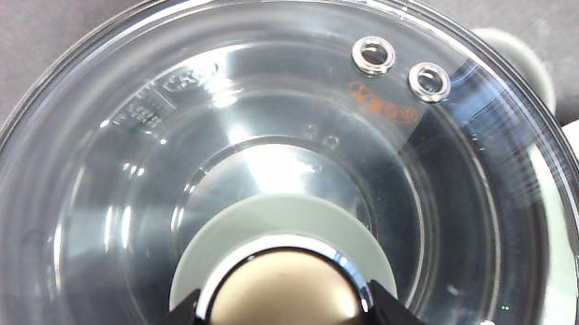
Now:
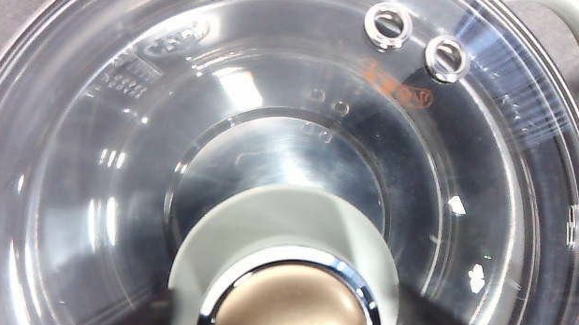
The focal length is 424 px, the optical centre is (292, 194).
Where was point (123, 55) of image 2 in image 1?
[145, 89]
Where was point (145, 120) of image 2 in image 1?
[160, 144]
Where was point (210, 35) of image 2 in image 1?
[218, 74]
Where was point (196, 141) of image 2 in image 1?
[204, 165]
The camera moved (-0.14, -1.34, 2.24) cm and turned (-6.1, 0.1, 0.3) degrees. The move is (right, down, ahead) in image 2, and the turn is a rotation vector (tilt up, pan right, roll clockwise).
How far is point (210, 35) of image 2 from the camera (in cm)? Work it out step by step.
In image 1: (218, 74)
Lens distortion: small
With the camera's turn undone = (218, 74) rotated by (6.1, -0.1, -0.3) degrees = (214, 24)
Parallax in y = 24 - 35 = -11 px
Pixels from centre = 24 - 194 = -170 px
Depth = (focal length * move down - pixels from centre * move ahead) / parallax = (424 * (-1.34) - (-170) * 2.24) / (-11) = (-568.16 - (-380.8)) / (-11) = -187.36 / (-11) = 17.0 cm
